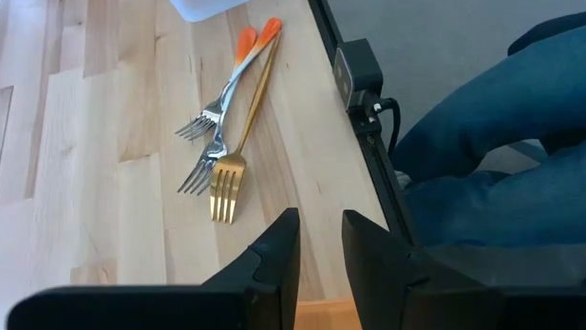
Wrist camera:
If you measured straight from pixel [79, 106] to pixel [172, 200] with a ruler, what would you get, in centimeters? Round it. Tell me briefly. approx 17 centimeters
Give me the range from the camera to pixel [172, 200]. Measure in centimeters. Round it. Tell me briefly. 28 centimeters.
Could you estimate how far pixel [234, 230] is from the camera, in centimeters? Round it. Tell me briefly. Close to 26 centimeters.
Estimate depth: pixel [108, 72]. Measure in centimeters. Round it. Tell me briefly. Somewhere near 35 centimeters.
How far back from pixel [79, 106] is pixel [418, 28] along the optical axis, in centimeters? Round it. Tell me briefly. Something like 86 centimeters.
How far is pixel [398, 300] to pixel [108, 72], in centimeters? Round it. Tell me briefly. Around 39 centimeters, point to point.
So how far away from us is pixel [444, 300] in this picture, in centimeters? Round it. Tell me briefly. About 5 centimeters from the camera.
